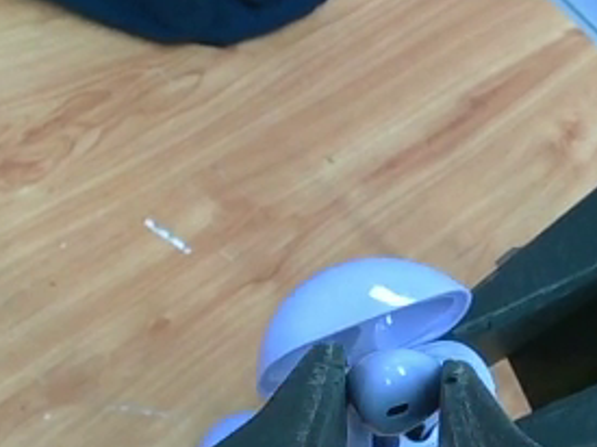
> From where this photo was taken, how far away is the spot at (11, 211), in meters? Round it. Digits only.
0.40
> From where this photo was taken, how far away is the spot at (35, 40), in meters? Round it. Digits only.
0.46
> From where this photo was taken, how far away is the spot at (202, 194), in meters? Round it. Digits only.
0.44
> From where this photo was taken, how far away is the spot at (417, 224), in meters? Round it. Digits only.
0.47
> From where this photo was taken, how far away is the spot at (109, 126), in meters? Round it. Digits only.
0.44
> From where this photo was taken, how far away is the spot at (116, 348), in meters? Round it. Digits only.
0.38
